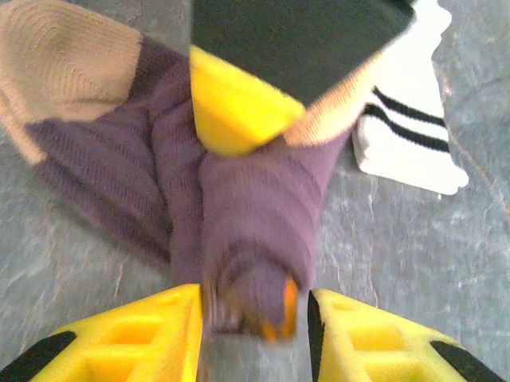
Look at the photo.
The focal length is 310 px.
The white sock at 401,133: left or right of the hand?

right

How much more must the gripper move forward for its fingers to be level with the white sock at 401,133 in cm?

about 11.4 cm

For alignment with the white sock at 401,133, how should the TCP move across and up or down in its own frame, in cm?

8.6 cm right, then 2.3 cm up

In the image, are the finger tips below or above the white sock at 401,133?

below

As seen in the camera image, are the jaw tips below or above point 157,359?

above

